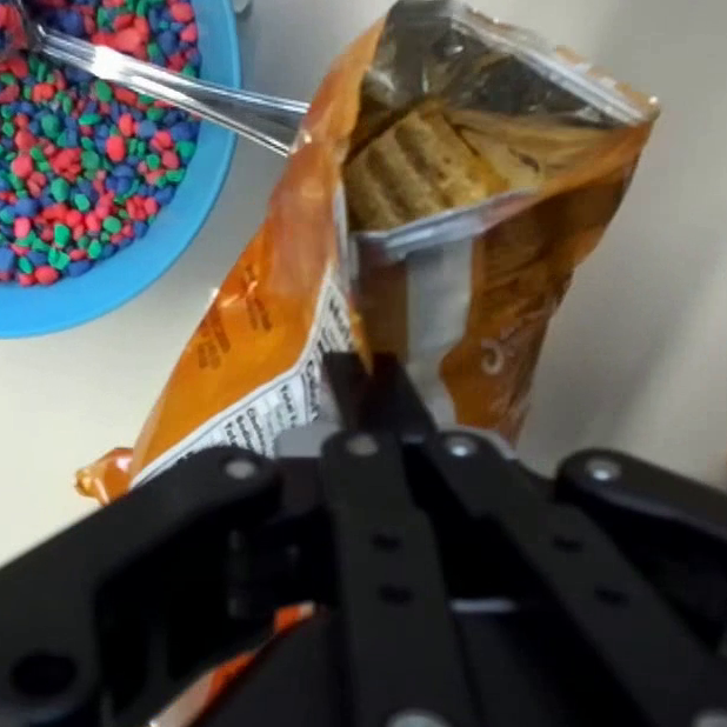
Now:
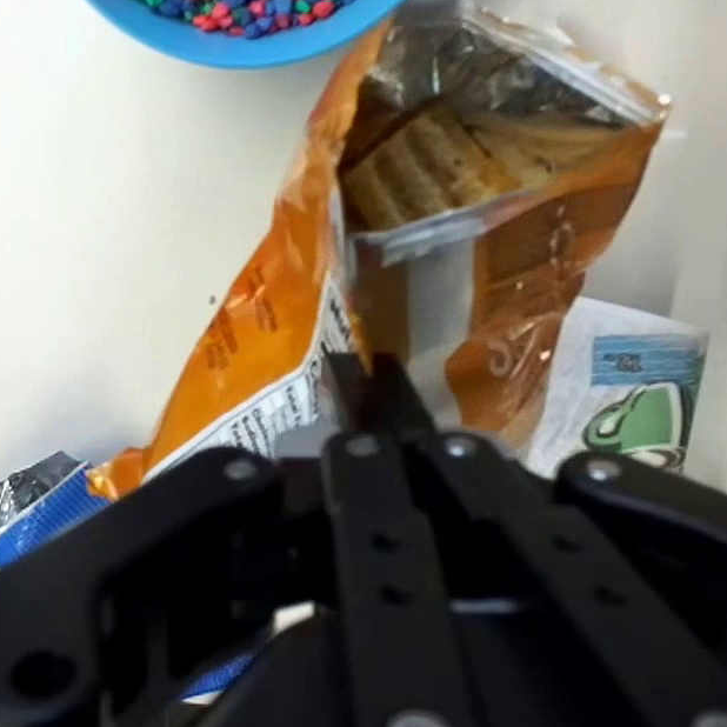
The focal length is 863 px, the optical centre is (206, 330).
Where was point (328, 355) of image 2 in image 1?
moved
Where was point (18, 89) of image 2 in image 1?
out of view
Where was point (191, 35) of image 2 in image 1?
out of view
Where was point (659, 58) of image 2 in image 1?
hidden
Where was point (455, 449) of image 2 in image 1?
on the gripper
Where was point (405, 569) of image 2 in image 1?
on the gripper
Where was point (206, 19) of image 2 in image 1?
out of view
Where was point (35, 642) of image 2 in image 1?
on the gripper
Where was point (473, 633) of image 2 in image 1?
on the gripper
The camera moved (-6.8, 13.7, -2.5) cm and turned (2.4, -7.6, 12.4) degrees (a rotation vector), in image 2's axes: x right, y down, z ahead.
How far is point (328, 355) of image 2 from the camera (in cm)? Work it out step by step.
Match in image 1: it moved, so can't triangulate
Estimated depth ~ 16.7 cm
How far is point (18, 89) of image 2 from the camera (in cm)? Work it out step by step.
Match in image 1: out of view, so can't triangulate
Estimated depth ~ 43.7 cm
